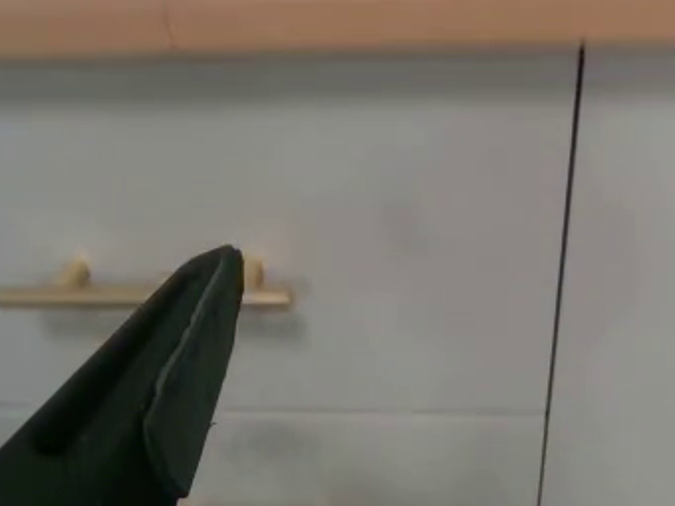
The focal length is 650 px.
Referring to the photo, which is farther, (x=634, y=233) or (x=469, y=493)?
(x=469, y=493)

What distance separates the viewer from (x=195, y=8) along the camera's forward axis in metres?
0.276

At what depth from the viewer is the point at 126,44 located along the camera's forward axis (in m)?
0.292

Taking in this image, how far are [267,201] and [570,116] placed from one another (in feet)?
0.514

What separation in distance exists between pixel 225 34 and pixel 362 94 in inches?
2.47

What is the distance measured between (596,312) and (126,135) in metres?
0.272

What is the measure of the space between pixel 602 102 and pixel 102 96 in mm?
229

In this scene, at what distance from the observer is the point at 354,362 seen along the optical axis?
1.354ft

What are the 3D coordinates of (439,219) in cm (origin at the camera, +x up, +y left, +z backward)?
(1.8, -5.4, -33.8)

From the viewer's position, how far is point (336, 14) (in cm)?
26.7

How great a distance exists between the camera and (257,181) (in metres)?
0.337

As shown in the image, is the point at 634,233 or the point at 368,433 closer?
the point at 634,233

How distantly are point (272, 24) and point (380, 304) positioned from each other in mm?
170

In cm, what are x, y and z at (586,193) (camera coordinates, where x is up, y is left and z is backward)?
(3.1, -12.8, -31.9)

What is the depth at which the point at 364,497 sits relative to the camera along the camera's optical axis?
0.495 meters

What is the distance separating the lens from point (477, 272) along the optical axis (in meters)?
0.359

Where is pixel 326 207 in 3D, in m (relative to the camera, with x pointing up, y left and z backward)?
(0.023, 0.004, -0.341)

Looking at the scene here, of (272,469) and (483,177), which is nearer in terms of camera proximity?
(483,177)

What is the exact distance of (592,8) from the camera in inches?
9.92

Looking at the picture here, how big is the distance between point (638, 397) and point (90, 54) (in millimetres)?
373

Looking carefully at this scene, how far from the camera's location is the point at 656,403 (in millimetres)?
410
